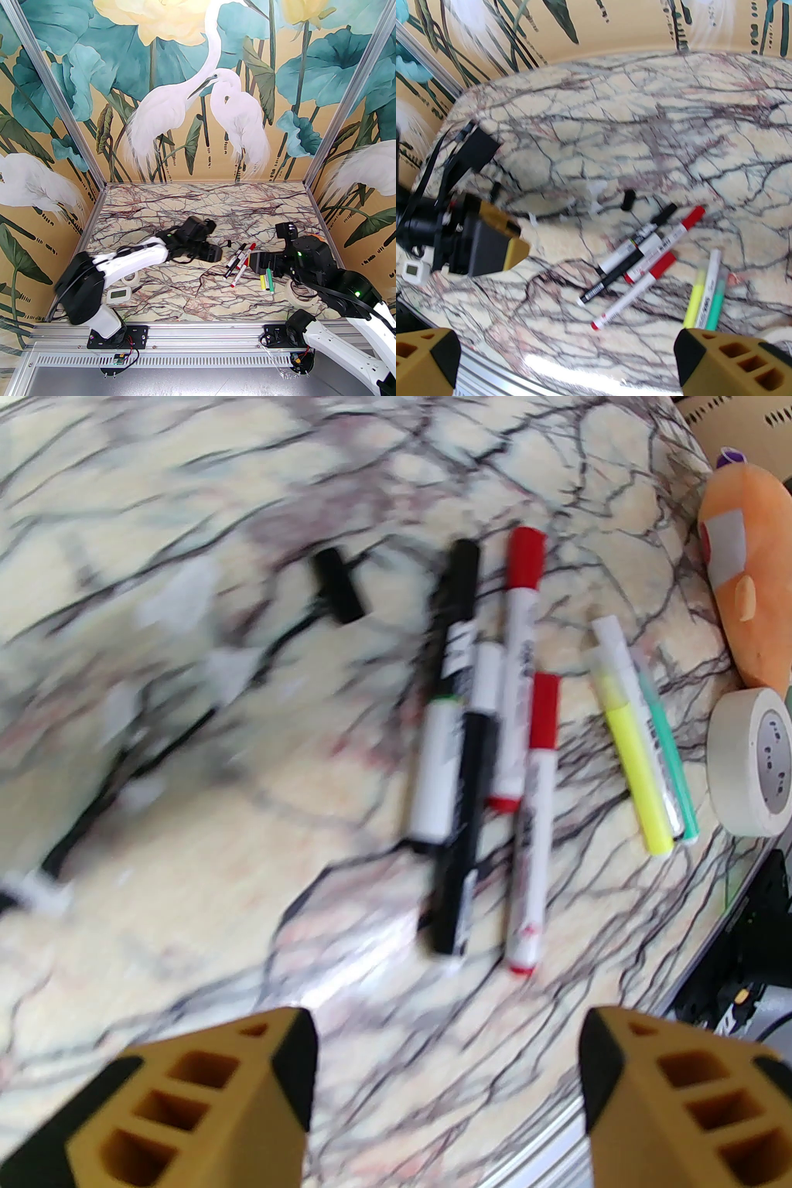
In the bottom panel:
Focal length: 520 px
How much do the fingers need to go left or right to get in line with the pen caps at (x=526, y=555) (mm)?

Right 52 mm

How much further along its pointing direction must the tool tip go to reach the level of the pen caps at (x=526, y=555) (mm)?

Approximately 199 mm

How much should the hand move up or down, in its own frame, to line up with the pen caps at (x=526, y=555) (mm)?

Up 72 mm

